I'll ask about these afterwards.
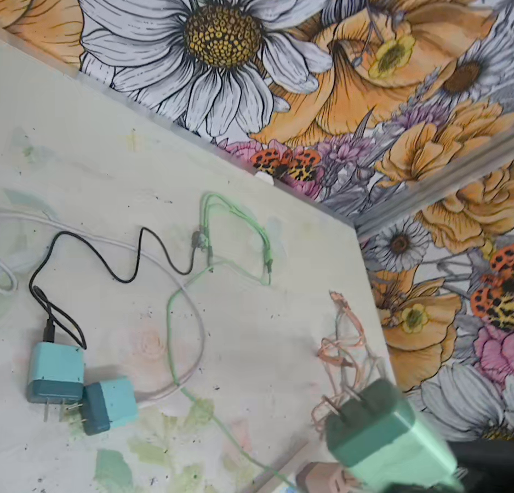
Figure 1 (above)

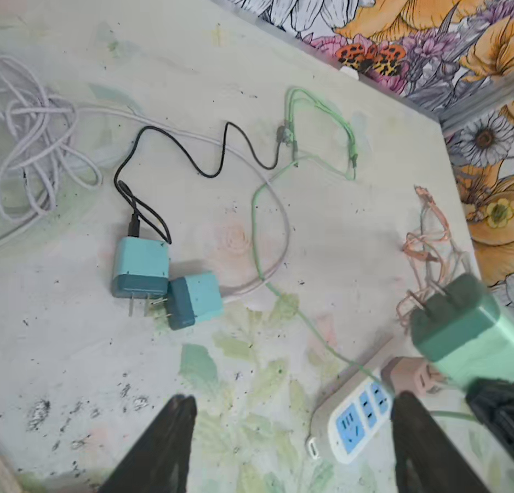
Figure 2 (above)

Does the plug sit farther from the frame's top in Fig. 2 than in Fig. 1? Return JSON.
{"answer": "no"}
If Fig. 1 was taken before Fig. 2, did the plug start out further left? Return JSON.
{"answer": "yes"}
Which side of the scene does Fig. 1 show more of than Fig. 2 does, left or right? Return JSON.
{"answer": "right"}
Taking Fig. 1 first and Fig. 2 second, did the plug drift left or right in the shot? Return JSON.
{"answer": "right"}
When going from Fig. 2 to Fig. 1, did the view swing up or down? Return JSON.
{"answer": "up"}
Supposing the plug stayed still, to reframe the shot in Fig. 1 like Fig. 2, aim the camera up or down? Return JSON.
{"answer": "down"}
